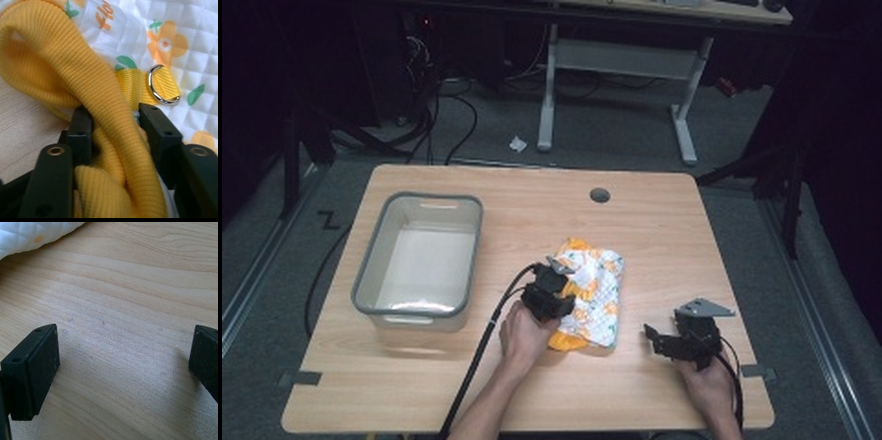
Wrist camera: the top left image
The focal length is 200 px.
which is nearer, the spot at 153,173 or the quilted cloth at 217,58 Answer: The spot at 153,173, it seems.
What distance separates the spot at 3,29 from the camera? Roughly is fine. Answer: Approximately 7cm.
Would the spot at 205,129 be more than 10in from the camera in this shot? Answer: No
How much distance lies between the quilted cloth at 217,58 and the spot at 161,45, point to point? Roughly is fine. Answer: It comes to 3cm.
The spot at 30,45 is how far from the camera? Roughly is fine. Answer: Maybe 7cm.
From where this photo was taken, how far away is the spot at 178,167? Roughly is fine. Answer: Its depth is about 7cm.
